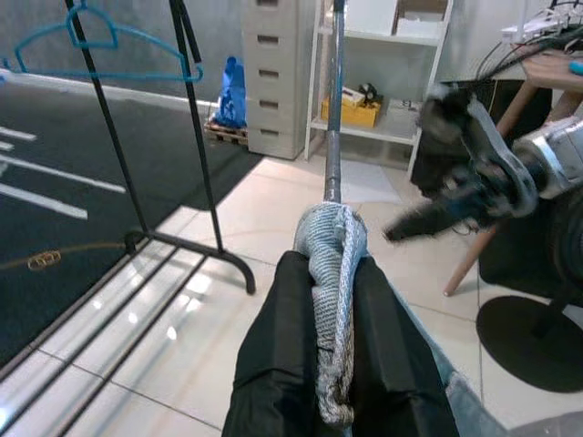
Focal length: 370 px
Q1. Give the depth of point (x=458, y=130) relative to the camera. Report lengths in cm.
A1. approximately 32.7 cm

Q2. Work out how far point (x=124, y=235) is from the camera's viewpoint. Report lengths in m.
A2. approximately 1.195 m

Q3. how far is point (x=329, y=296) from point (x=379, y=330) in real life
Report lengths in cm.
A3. approximately 1.3 cm

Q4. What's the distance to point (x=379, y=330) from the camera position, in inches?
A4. approximately 2.6 in

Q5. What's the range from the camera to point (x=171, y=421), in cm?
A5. approximately 84.0 cm

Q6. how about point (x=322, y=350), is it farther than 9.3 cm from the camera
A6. no

